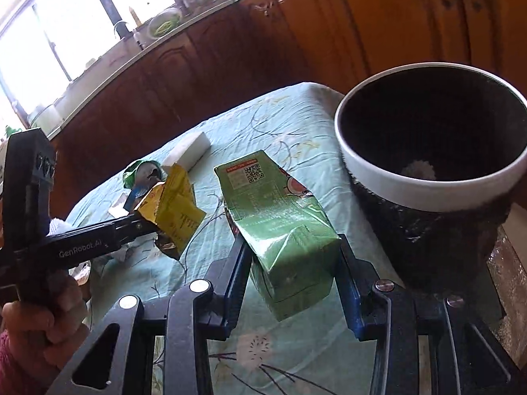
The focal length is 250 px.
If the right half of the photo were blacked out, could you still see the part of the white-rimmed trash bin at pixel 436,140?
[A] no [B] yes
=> A
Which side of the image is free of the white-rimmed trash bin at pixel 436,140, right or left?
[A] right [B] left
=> B
